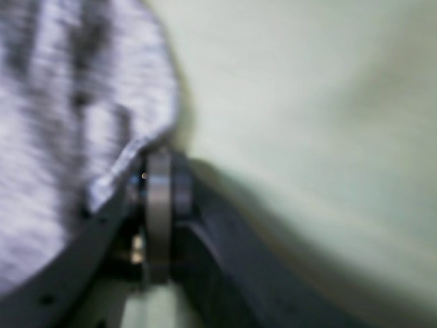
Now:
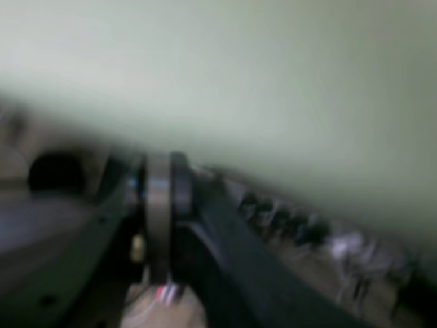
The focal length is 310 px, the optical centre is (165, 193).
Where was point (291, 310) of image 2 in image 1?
on the gripper
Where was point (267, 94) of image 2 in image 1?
out of view
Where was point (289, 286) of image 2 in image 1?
on the gripper
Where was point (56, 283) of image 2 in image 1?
on the gripper
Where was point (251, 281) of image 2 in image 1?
on the gripper
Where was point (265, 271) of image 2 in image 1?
on the gripper
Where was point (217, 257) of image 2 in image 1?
on the gripper
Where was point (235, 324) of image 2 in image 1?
on the gripper
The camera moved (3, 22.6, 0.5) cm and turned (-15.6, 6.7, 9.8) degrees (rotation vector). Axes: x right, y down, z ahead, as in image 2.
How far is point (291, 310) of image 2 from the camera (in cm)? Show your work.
In image 1: it moves with the camera, so can't triangulate
Estimated depth ≈ 5.6 cm
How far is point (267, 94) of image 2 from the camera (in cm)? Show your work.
In image 1: out of view, so can't triangulate
Estimated depth ≈ 12.7 cm
